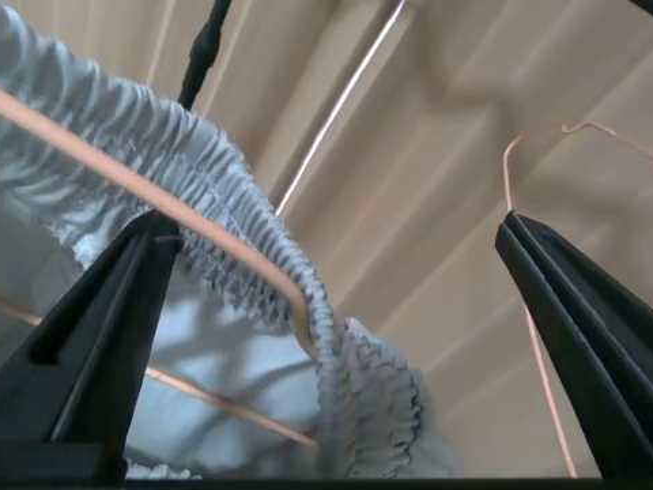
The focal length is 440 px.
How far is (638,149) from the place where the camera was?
48.1cm

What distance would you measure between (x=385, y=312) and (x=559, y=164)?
0.375 meters

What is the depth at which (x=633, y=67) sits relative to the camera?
45.9 cm

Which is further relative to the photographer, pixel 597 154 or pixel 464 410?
pixel 464 410

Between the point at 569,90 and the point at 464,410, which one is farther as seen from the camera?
the point at 464,410

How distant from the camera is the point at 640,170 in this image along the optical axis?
48.8 centimetres

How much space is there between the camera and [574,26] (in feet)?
1.548

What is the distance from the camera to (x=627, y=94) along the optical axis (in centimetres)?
46.9

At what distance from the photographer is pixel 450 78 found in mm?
554

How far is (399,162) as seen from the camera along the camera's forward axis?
64.1 cm

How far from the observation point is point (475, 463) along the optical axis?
79.6cm

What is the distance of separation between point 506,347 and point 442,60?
16.56 inches

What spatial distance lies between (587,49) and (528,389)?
1.553 feet

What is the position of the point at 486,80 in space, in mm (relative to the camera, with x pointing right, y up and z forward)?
(191, 196, 535)

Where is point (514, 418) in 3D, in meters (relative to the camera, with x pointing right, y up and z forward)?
(0.300, -0.277, 0.713)

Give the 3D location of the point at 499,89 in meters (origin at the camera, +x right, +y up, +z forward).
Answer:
(0.205, 0.184, 0.531)

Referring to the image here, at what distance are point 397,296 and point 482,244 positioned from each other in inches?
7.09

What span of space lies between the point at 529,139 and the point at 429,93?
0.136 m

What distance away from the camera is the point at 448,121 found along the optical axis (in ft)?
1.899

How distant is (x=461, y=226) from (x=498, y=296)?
117mm

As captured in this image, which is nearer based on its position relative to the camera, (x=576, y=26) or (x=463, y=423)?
(x=576, y=26)
